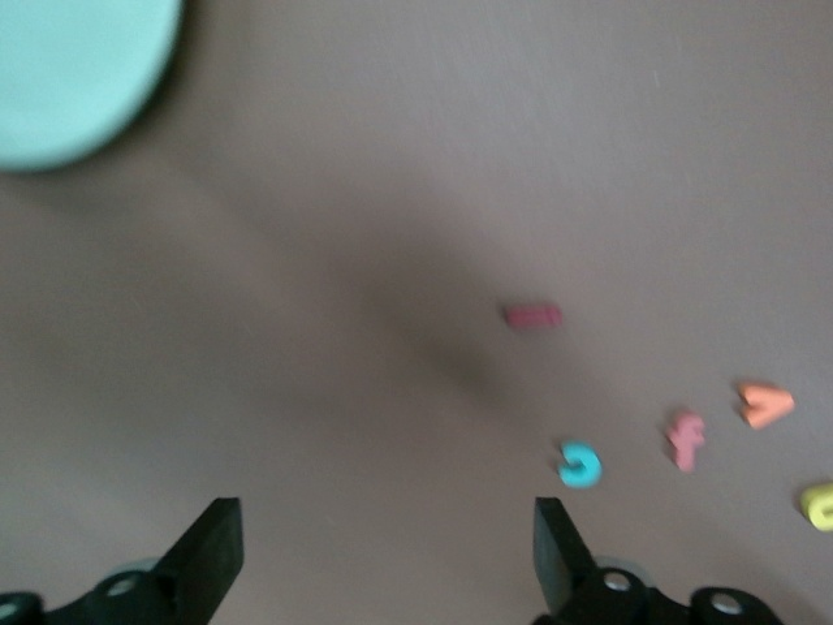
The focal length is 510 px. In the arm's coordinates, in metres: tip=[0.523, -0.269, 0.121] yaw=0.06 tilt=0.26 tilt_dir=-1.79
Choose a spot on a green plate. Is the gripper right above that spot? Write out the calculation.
Green plate: pixel (65, 78)
Where the gripper would land: (417, 354)
Error right in the picture ≈ -0.169 m
Error up in the picture ≈ 0.145 m
Picture right, in the arm's axes = (cos(yaw), sin(yaw)) = (cos(0.06), sin(0.06)) = (0.998, 0.060)
Picture up, in the arm's axes = (-sin(yaw), cos(yaw)) = (-0.060, 0.998)
Move = error right × picture right + error up × picture up = -0.169 × (0.998, 0.060) + 0.145 × (-0.060, 0.998) = (-0.177, 0.135) m
Target = tip + move = (0.523, -0.269) + (-0.177, 0.135) = (0.346, -0.134) m
Length of the move = √((-0.177)² + 0.135²) = 0.223 m
Lined up (within 0.02 m)? 0.223 ≥ 0.02, so no
